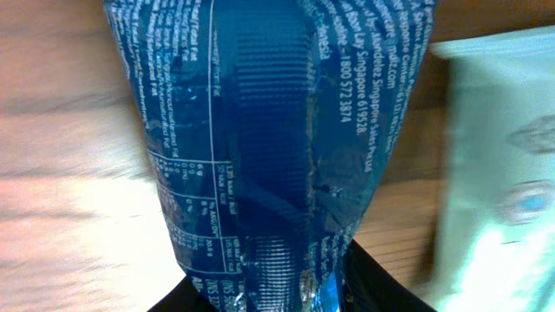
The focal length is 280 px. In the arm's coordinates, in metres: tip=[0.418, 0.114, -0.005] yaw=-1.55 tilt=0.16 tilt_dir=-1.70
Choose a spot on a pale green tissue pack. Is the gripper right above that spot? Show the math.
Pale green tissue pack: pixel (494, 272)
Going straight down, the gripper lands at: (272, 248)
Offset right in the picture ≈ 0.099 m
Offset up in the picture ≈ -0.028 m
Picture right, in the arm's axes = (cos(yaw), sin(yaw)) = (cos(-1.55), sin(-1.55)) = (0.021, -1.000)
Picture up, in the arm's axes = (-sin(yaw), cos(yaw)) = (1.000, 0.021)
Move = offset right × picture right + offset up × picture up = 0.099 × (0.021, -1.000) + (-0.028) × (1.000, 0.021) = (-0.026, -0.100) m
Goal = tip + move = (0.418, 0.114) + (-0.026, -0.100) = (0.392, 0.014) m
Distance to move = √((-0.026)² + (-0.100)²) = 0.103 m
Lined up (within 0.02 m)? 0.103 ≥ 0.02, so no
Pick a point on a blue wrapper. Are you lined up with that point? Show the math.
Blue wrapper: pixel (272, 81)
Going straight down, the gripper lands at: (272, 248)
Offset right in the picture ≈ -0.003 m
Offset up in the picture ≈ 0.063 m
Picture right, in the arm's axes = (cos(yaw), sin(yaw)) = (cos(-1.55), sin(-1.55)) = (0.021, -1.000)
Picture up, in the arm's axes = (-sin(yaw), cos(yaw)) = (1.000, 0.021)
Move = offset right × picture right + offset up × picture up = -0.003 × (0.021, -1.000) + 0.063 × (1.000, 0.021) = (0.063, 0.004) m
Goal = tip + move = (0.418, 0.114) + (0.063, 0.004) = (0.481, 0.118) m
Distance to move = √(0.063² + 0.004²) = 0.063 m
Lined up (within 0.02 m)? 0.063 ≥ 0.02, so no
